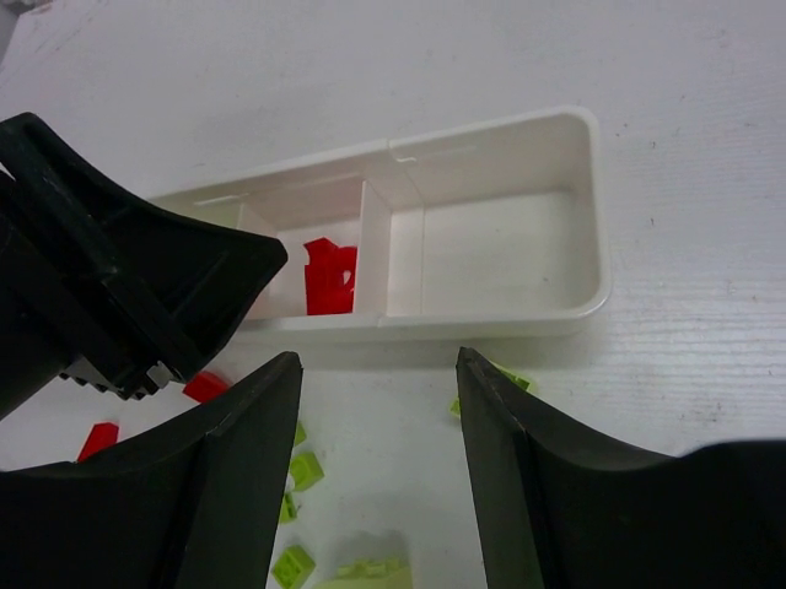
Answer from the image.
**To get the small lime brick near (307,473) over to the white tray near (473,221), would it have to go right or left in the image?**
Right

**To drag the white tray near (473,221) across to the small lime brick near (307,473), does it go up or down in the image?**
Down

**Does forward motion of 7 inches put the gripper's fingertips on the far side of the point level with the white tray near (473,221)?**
Yes

